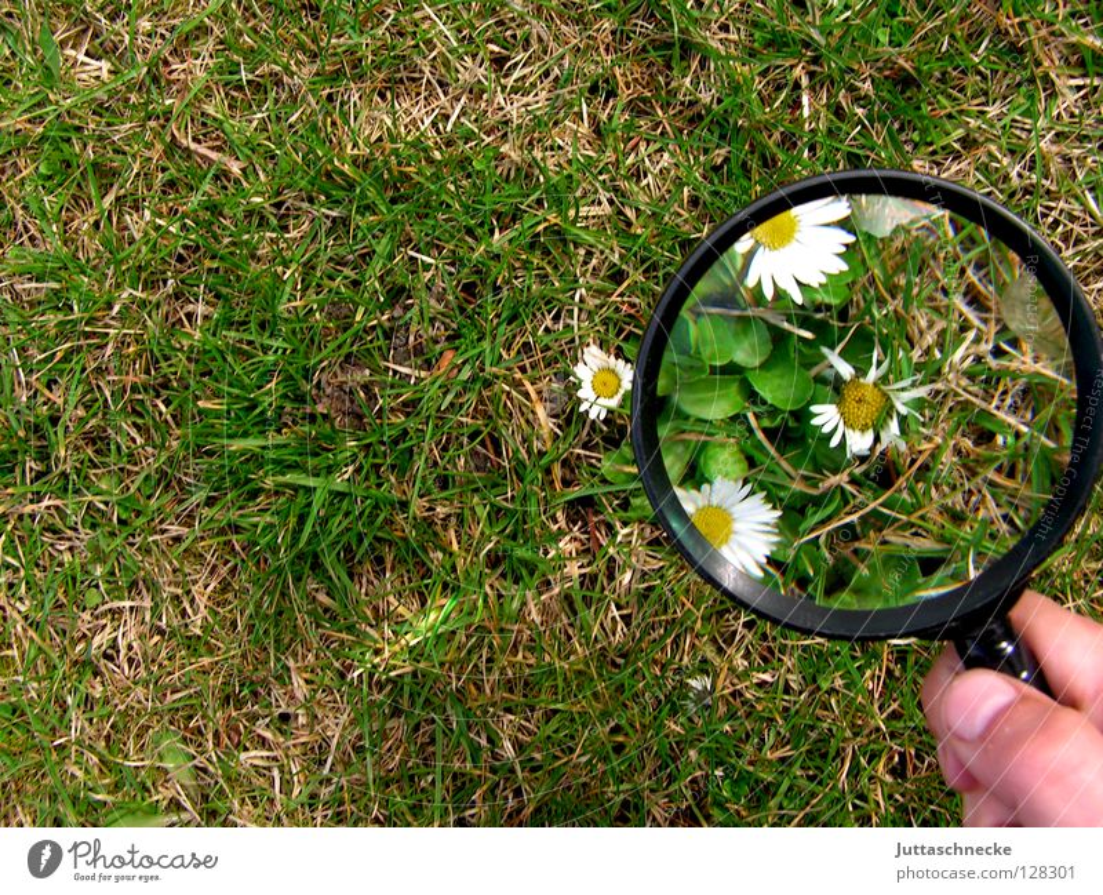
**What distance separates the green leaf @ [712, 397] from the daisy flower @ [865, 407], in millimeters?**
30 mm

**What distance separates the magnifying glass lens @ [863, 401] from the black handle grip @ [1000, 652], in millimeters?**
52 mm

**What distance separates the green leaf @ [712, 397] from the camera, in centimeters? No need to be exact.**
25 cm

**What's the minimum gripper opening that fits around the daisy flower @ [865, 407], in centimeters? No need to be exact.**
2 cm

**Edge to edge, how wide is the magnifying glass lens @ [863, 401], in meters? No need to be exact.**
0.08 m

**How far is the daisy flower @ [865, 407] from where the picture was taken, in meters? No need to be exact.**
0.24 m

